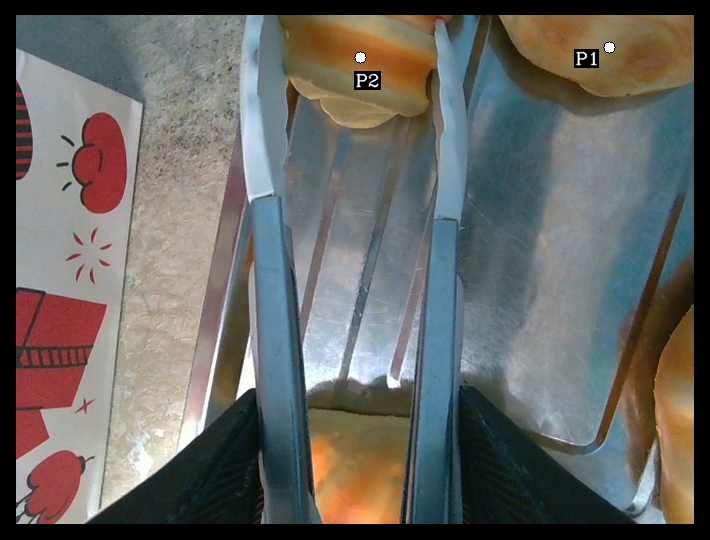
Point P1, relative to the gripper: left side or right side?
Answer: Right
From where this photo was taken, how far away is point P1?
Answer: About 13.3 centimeters
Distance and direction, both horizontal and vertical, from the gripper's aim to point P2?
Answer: 0.1 centimeters left / 7.1 centimeters up
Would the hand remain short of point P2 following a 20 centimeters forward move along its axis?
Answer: No
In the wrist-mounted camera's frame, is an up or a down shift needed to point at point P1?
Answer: Up
